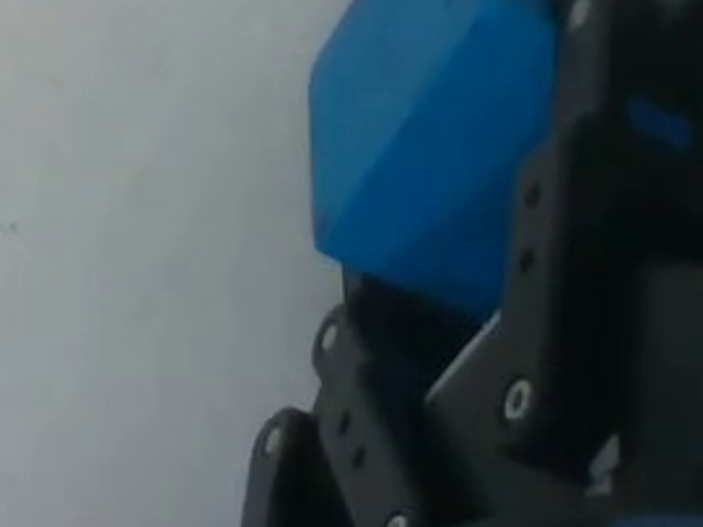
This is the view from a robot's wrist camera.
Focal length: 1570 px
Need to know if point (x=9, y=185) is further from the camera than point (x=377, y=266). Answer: Yes.
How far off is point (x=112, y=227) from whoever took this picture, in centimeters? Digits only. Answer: 30.9
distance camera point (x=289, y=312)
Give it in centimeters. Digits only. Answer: 32.3
